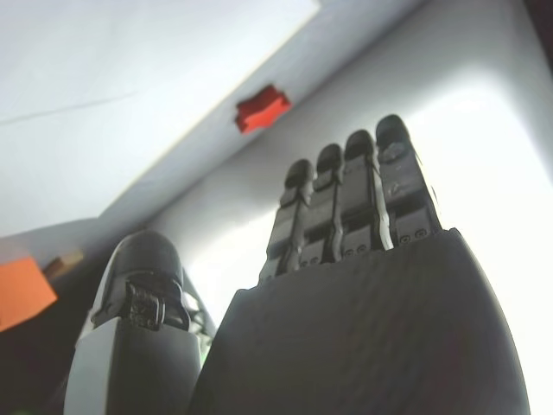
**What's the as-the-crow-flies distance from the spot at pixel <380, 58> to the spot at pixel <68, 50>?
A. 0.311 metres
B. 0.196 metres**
A.

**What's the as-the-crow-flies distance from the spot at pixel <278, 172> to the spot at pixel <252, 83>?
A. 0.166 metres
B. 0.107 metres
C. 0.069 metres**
A.

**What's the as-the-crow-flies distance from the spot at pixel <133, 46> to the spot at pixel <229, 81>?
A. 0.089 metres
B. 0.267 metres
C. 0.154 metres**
A.

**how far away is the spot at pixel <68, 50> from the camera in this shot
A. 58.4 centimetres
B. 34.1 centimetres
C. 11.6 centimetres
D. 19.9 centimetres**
C.

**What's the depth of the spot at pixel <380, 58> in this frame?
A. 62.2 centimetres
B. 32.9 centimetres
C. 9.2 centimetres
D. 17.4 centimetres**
B.

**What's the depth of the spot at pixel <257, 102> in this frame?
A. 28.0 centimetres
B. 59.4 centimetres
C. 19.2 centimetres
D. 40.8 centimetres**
A.

